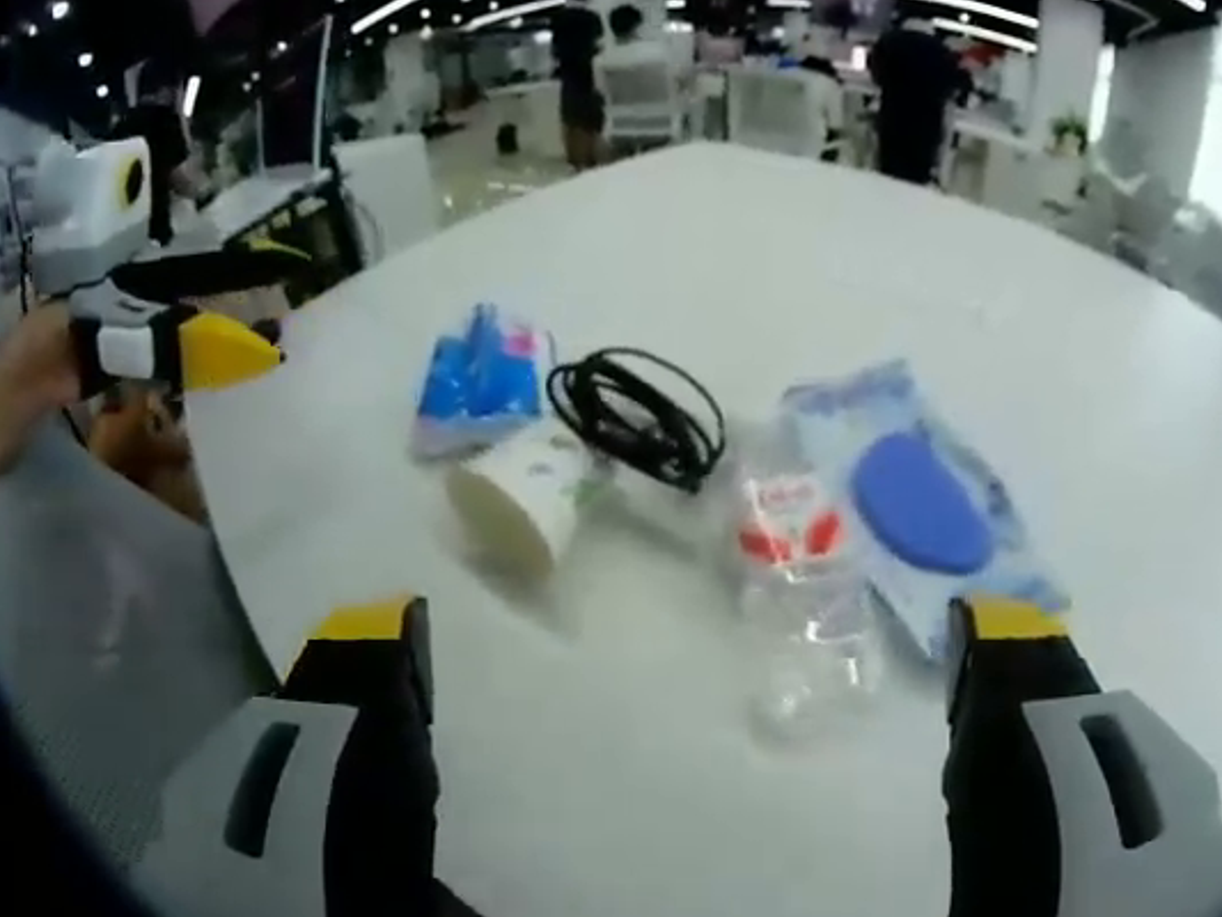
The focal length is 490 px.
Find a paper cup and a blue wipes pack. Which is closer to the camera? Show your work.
Paper cup: at (521, 498), depth ≈ 20.1 cm
Blue wipes pack: at (915, 510), depth ≈ 25.3 cm
Comparison: 20.1 < 25.3
Closer: paper cup
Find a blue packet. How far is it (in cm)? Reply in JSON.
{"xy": [473, 377], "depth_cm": 32.5}
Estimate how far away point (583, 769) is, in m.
0.158
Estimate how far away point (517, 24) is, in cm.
375.7
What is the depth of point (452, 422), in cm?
28.7
